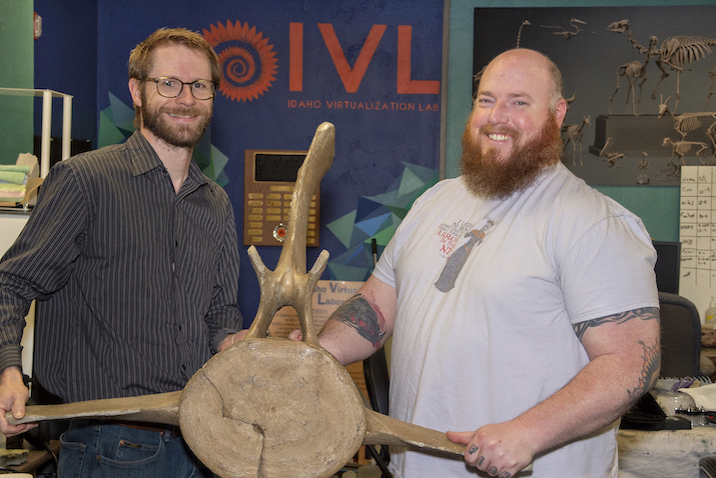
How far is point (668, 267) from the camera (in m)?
3.488
